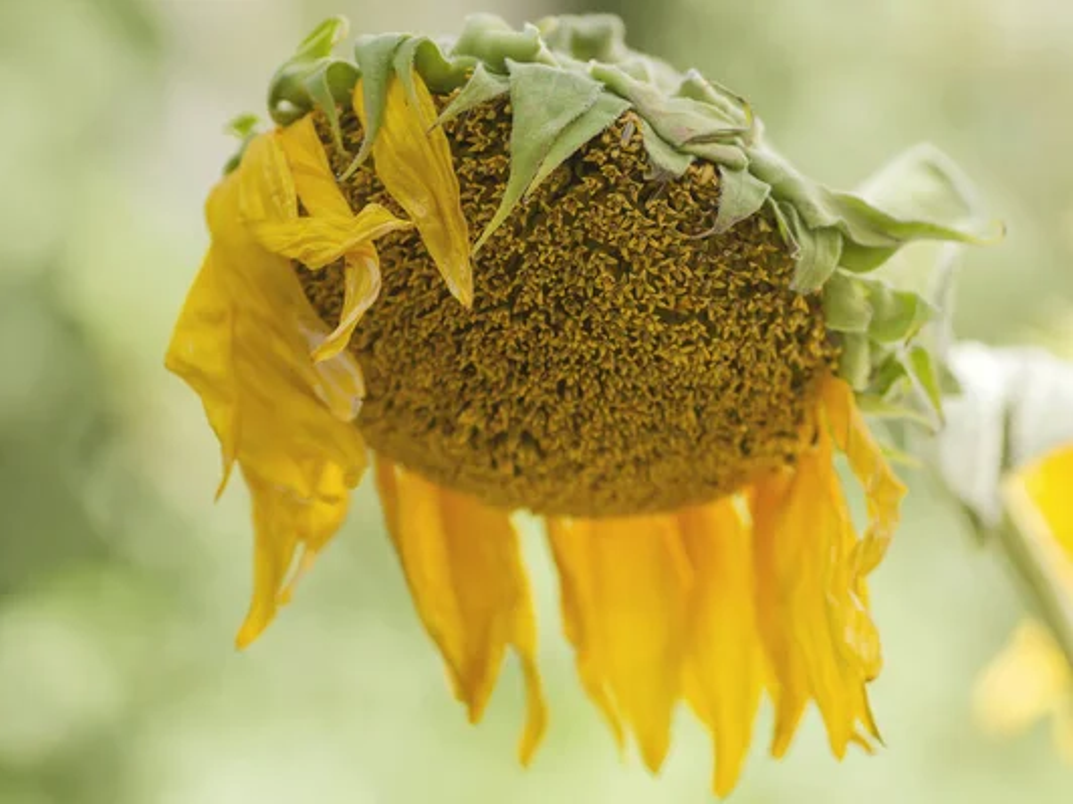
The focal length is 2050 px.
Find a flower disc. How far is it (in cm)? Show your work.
Location: (585, 335)
Edges: (307, 291), (823, 367)
Size in the image = sqrt((823 - 307)^2 + (367 - 291)^2) = 522 px
True size ≈ 11.4 cm
Depth = focal length * true size / size in the image = 2050 * 11.4 / 522 = 44.8 cm
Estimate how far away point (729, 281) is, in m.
0.432
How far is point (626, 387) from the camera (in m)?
0.452
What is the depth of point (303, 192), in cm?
43.7
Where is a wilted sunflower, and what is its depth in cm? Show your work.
Location: (561, 367)
Edges: (271, 113), (876, 639)
Size in the image = sqrt((876 - 271)^2 + (639 - 113)^2) = 802 px
True size ≈ 17.7 cm
Depth = focal length * true size / size in the image = 2050 * 17.7 / 802 = 45.2 cm
